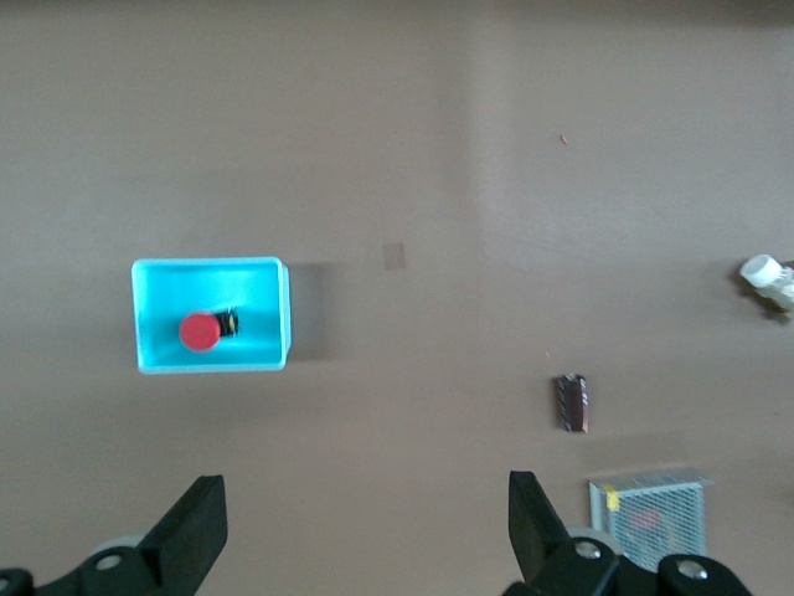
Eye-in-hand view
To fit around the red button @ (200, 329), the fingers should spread 4 cm.
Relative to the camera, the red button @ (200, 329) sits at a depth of 45 cm.
